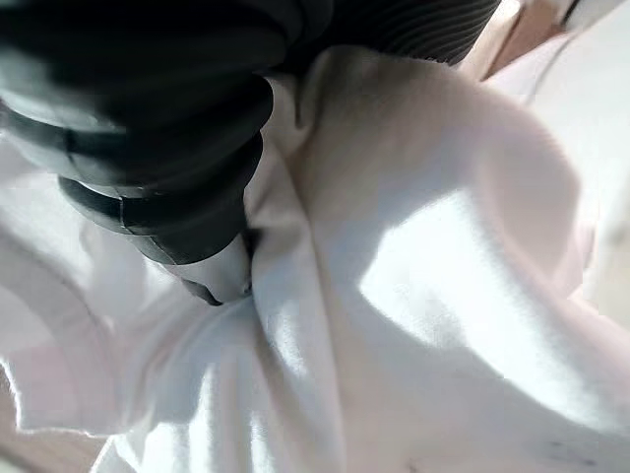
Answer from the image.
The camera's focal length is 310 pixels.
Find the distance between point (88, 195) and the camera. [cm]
Point (88, 195) sits about 6.7 cm away.
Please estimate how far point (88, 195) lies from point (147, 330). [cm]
Around 4.8 cm.
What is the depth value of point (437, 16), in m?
It's about 0.066 m away.
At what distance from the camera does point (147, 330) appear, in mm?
98 mm.
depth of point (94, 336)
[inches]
The camera is 4.0 in from point (94, 336).
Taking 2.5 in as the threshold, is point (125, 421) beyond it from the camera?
Yes
